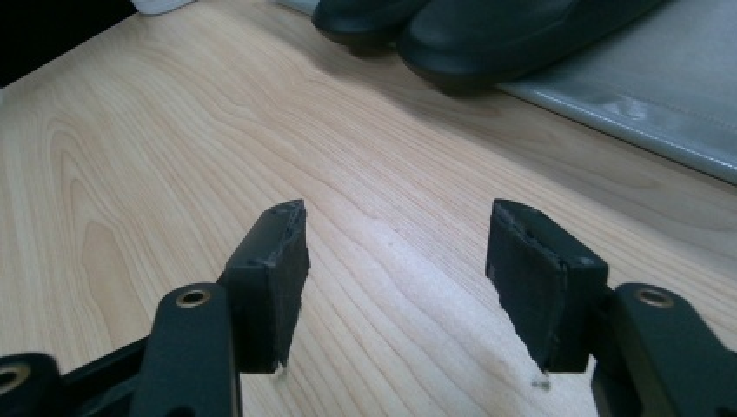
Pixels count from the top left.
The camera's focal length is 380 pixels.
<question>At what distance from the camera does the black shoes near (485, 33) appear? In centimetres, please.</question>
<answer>About 20.2 centimetres.</answer>
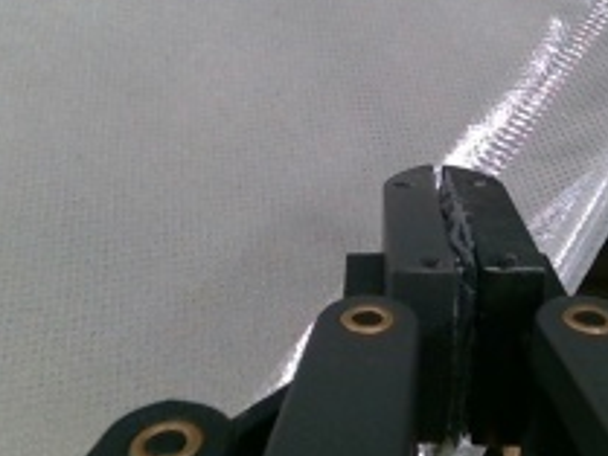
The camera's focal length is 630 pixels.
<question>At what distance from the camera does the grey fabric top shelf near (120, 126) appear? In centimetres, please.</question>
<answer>About 13.7 centimetres.</answer>
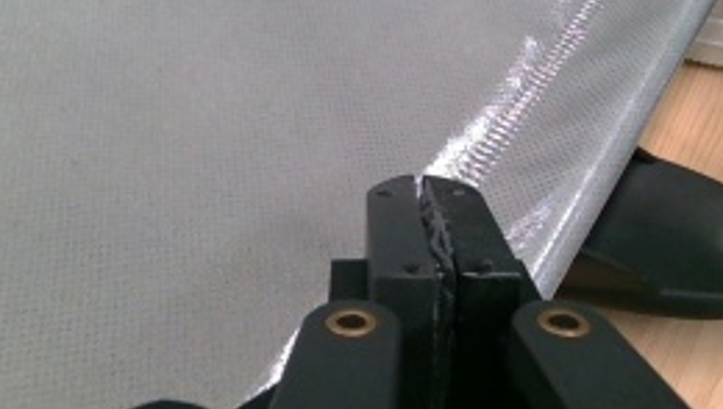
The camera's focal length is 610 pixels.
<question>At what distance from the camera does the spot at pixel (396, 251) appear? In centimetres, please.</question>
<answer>About 8.8 centimetres.</answer>
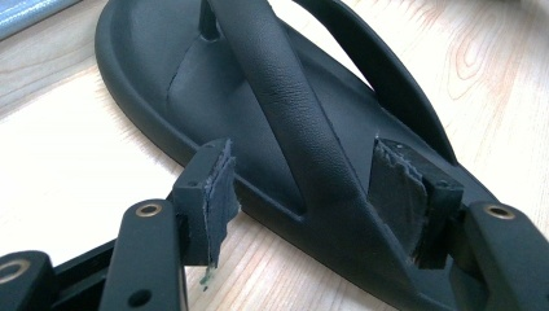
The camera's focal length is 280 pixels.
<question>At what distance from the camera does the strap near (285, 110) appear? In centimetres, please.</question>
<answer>About 10.1 centimetres.</answer>
